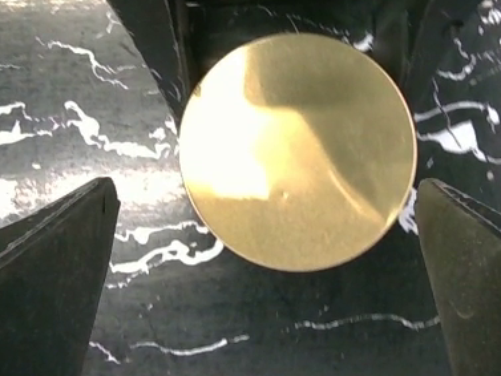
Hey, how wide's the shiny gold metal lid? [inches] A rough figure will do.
3 in

